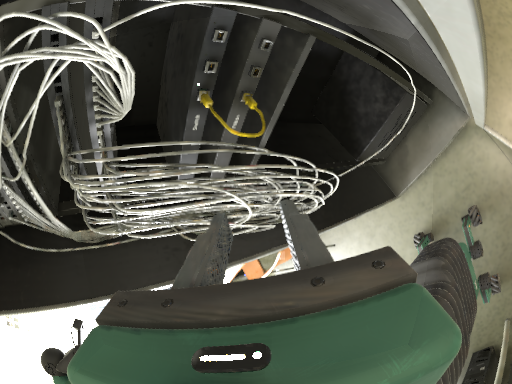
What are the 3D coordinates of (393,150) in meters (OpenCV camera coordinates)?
(0.864, -0.261, 1.219)

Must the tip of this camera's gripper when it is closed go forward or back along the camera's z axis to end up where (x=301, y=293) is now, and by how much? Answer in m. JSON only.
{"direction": "back", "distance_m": 0.124}

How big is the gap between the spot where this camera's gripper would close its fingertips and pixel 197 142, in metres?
0.280

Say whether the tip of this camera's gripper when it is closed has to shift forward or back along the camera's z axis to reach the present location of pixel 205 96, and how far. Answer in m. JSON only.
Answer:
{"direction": "forward", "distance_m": 0.194}

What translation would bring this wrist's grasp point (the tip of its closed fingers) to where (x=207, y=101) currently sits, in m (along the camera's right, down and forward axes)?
(-0.085, -0.183, 0.185)

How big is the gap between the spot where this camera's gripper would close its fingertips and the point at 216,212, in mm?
501

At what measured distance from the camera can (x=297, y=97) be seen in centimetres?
120.0

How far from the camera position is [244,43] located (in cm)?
37.6

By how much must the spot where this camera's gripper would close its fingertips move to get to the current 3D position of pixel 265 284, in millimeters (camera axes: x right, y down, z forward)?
(3, 7, -116)

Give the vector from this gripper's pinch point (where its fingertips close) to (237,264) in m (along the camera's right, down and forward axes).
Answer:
(-0.055, 0.195, 0.470)

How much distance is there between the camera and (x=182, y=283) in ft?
0.309

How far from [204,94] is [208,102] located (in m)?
0.027

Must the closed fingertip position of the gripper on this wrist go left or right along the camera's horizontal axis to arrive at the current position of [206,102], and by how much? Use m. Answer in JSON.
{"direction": "left", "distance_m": 0.087}

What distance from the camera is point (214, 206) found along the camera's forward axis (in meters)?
0.485

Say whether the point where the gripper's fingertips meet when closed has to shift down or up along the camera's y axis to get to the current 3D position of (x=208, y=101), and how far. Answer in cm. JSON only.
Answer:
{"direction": "up", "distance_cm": 18.3}

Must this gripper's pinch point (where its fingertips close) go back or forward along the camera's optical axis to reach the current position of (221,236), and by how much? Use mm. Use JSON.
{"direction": "back", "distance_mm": 33}

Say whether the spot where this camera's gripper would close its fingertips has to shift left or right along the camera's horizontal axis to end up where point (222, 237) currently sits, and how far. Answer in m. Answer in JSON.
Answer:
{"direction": "left", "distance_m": 0.023}

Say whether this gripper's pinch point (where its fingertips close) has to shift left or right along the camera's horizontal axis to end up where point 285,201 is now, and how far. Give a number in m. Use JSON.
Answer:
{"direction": "right", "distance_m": 0.023}
